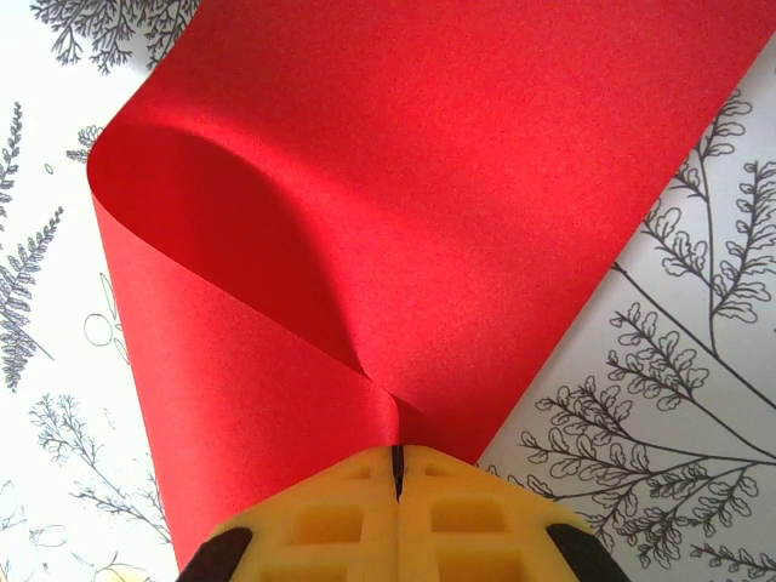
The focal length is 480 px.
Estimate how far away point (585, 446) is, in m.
0.087
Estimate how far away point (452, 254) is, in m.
0.087
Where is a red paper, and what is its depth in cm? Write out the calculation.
Pixel: (367, 203)
Edges: (118, 299), (672, 173)
Apparent span = sqrt((672 - 118)^2 + (299 - 173)^2) = 568 px
Actual span: about 10.7 cm
Depth = focal length * actual span / apparent span = 480 * 10.7 / 568 = 9.0 cm
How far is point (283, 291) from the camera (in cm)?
9.3
